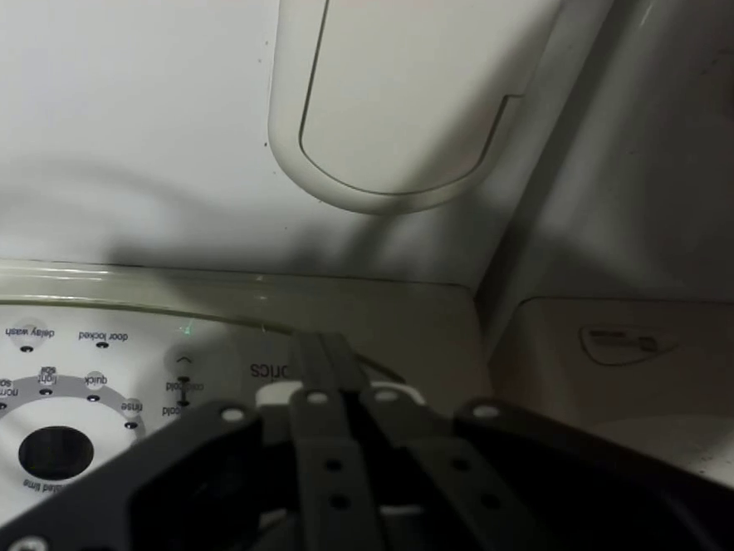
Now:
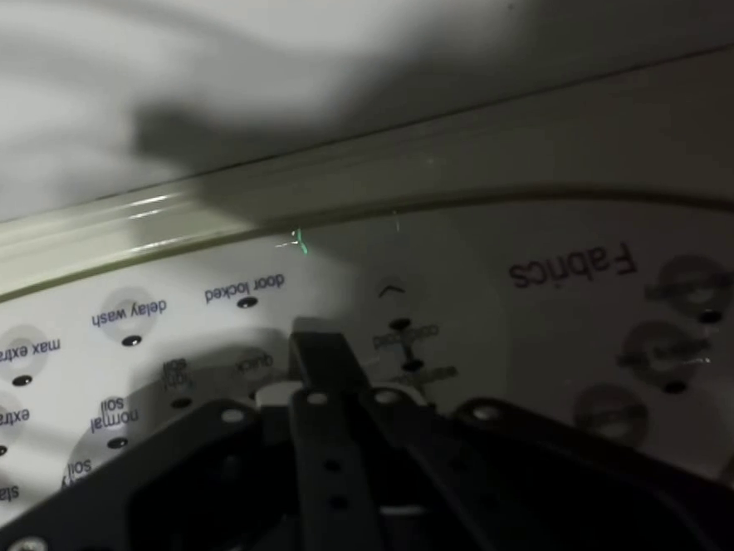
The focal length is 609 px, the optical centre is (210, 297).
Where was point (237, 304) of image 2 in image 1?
[96, 344]
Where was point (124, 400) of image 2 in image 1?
[11, 382]
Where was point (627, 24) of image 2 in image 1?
[345, 254]
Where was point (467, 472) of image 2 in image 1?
on the gripper
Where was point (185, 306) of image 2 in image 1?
[65, 337]
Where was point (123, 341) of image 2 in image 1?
[21, 347]
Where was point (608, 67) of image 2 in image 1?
[335, 273]
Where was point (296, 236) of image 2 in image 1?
[142, 315]
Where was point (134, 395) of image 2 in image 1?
[18, 380]
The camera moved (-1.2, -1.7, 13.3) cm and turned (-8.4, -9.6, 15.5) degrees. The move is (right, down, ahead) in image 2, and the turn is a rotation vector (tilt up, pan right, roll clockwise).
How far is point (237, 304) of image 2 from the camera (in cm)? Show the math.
In image 1: (96, 344)
Lens distortion: small
With the camera's turn undone = (96, 344) rotated by (8.4, 9.6, -15.5) degrees = (203, 270)
Parallax in x = 203 − 237 = -34 px
Pixels from centre = 203 − 210 = -7 px
Depth = (focal length × move right − pixels from centre × move ahead) / parallax = (609 × (-1.2) − (-7) × 13.3) / (-34) = (-730.8 − (-93.1)) / (-34) = -637.7 / (-34) = 18.8 cm
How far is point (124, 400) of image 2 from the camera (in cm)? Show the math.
In image 1: (11, 382)
Lens distortion: small
With the camera's turn undone = (11, 382) rotated by (8.4, 9.6, -15.5) degrees = (136, 326)
Parallax in y = 326 − 400 = -74 px
Pixels from centre = 326 − 297 = 29 px
Depth = (focal length × move down − pixels from centre × move ahead) / parallax = (609 × (-1.7) − 29 × 13.3) / (-74) = (-1035.3 − 385.7) / (-74) = -1421 / (-74) = 19.2 cm
